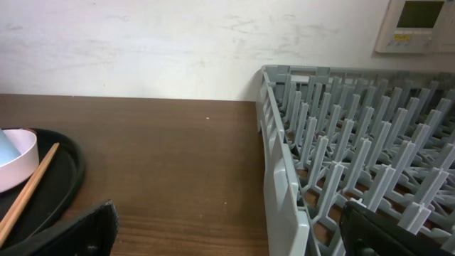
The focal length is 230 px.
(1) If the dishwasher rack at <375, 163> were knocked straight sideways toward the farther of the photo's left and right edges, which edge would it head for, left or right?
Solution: left
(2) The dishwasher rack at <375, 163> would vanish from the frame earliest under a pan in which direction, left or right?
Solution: left
